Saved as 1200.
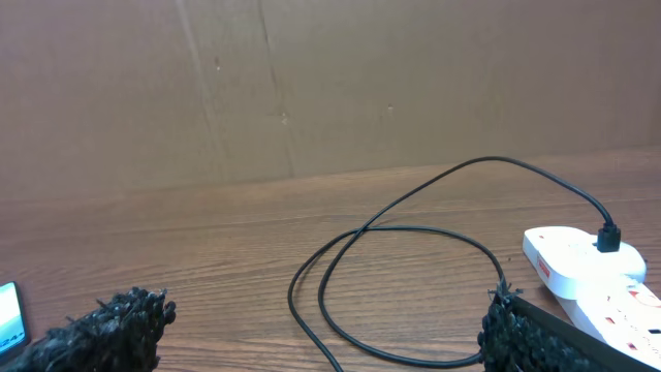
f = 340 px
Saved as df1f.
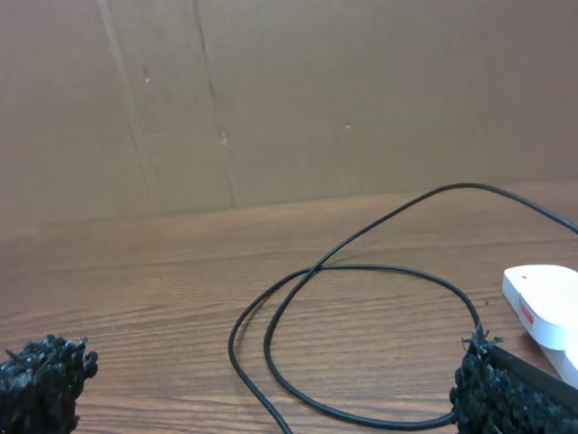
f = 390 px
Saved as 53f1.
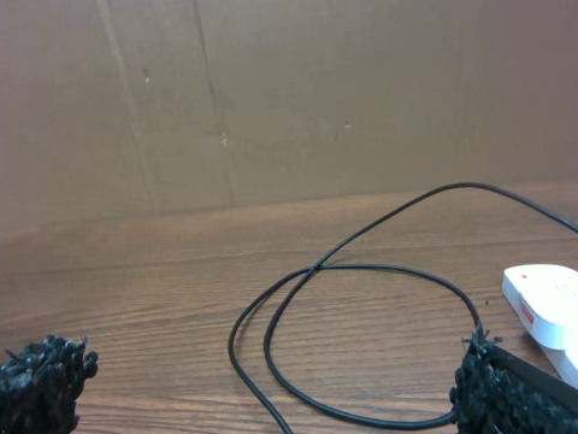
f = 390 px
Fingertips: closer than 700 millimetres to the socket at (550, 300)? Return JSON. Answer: {"value": true}
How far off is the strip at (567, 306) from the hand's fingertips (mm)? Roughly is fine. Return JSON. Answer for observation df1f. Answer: {"value_mm": 274}
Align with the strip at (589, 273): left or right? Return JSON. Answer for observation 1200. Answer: {"value": "right"}
